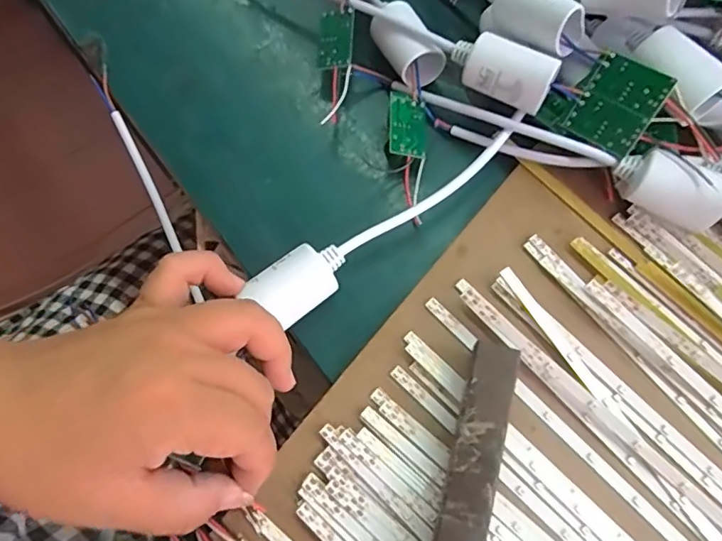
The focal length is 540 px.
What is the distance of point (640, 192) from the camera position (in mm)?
266

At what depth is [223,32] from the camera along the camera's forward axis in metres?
0.34

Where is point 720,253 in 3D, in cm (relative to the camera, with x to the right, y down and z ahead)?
(18.7, -0.9, 27.9)

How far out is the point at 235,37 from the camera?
0.33m

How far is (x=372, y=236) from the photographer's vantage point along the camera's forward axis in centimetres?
27.2

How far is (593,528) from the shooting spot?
9.31 inches

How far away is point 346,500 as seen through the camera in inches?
9.34

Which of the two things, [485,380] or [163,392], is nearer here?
[163,392]

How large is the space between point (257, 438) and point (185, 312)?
60 millimetres

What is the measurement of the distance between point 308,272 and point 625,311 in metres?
0.15

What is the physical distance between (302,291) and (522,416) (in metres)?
0.12

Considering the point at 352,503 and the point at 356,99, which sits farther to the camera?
the point at 356,99

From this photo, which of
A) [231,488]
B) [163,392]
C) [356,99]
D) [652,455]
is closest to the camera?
[163,392]

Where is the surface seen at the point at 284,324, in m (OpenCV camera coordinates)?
(-0.037, 0.026, 0.260)

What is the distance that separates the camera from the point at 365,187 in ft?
0.98

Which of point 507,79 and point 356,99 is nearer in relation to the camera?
point 507,79

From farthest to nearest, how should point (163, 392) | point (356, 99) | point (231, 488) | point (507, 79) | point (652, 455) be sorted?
point (356, 99) → point (507, 79) → point (652, 455) → point (231, 488) → point (163, 392)

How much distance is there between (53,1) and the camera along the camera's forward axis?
34.5cm

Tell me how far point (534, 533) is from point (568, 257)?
0.437ft

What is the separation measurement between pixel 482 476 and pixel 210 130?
0.775 feet

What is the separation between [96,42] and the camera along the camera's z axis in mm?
330

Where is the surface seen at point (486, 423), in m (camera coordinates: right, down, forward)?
(0.054, 0.066, 0.231)

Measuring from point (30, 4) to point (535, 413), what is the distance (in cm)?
167.2
